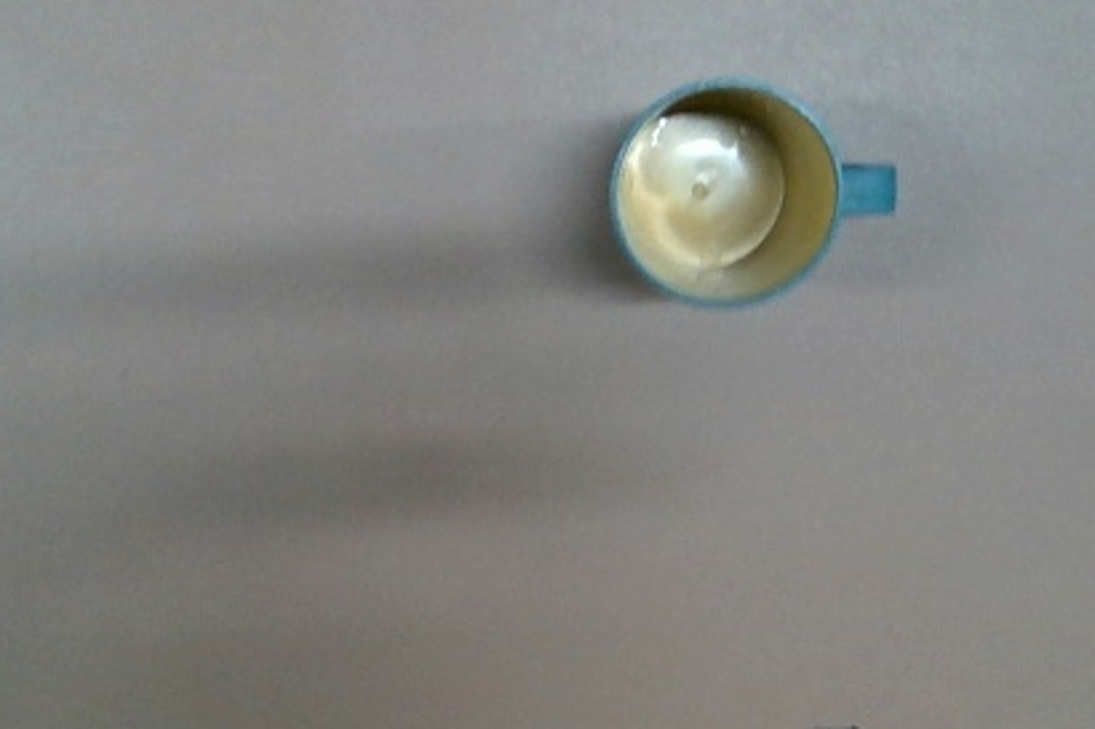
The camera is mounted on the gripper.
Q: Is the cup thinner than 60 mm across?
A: no
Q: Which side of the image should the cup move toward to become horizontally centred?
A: left
